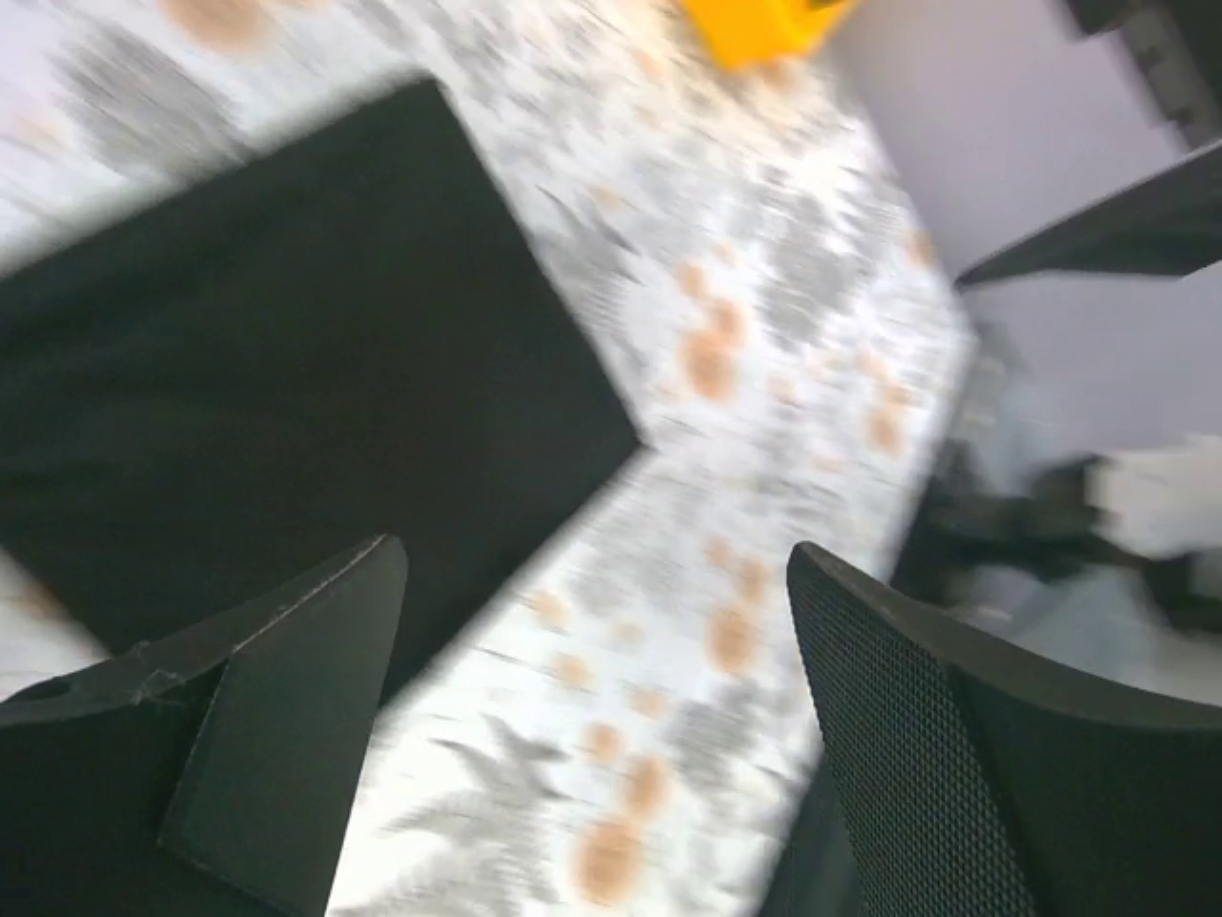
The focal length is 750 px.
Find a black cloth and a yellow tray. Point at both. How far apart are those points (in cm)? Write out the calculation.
Black cloth: at (316, 354), depth ~ 30.9 cm
Yellow tray: at (749, 33), depth ~ 52.1 cm
Difference across the image ~ 34.1 cm
Depth difference = 52.1 - 30.9 = 21.2 cm
Distance = sqrt(difference across the image**2 + depth difference**2) = sqrt(34.1**2 + 21.2**2) = 40.2 cm
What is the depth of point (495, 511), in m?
0.36
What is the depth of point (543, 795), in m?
0.36
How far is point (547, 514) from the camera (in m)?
0.38
